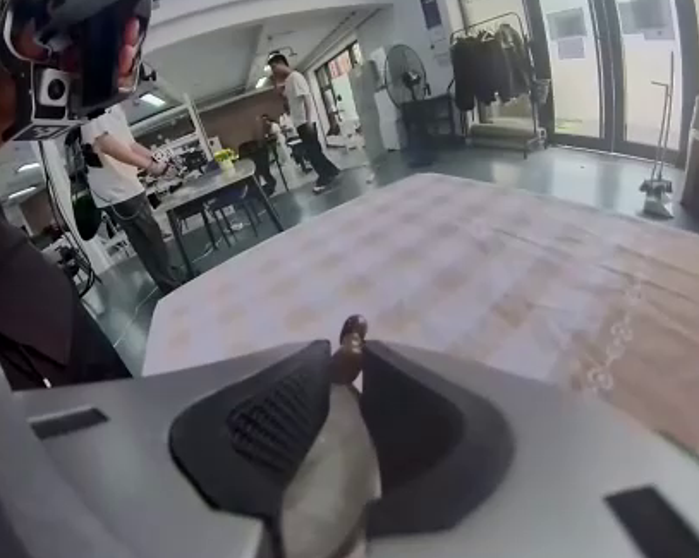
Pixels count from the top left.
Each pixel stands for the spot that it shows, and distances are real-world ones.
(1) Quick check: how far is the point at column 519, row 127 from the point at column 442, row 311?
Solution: 3.31m
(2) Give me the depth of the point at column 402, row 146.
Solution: 3.76m
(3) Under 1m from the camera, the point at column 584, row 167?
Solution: No
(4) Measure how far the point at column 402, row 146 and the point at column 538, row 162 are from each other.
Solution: 2.23m
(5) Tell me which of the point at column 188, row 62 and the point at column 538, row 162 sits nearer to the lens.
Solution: The point at column 538, row 162
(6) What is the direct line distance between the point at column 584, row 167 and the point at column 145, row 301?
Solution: 4.42m
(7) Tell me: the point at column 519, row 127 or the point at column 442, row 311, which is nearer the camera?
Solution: The point at column 442, row 311
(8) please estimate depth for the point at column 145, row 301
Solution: 2.27m
